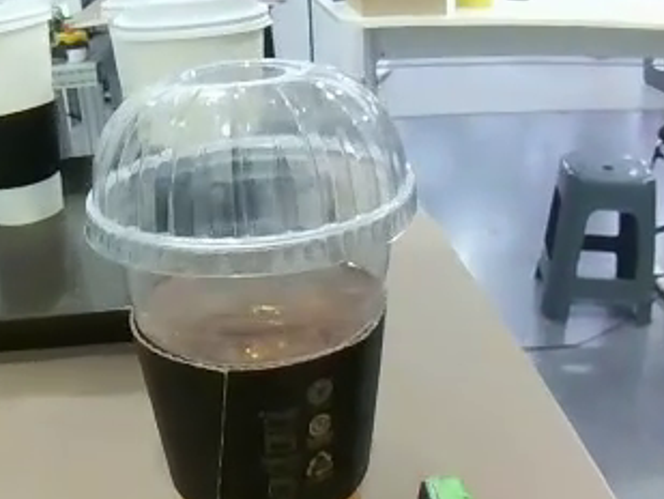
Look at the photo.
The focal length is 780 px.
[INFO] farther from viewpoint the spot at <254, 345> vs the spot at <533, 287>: The spot at <533, 287>
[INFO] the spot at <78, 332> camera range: 0.4 m
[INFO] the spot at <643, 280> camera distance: 2.1 m
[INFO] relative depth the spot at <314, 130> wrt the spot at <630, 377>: -1.7 m
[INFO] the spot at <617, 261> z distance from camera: 2.3 m
